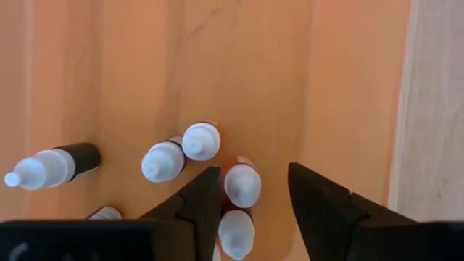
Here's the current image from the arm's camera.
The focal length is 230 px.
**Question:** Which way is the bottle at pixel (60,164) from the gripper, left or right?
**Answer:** left

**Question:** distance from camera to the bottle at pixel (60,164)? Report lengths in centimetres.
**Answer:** 10.5

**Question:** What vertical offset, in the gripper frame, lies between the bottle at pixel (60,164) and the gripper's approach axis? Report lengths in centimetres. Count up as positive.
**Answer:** 0.5

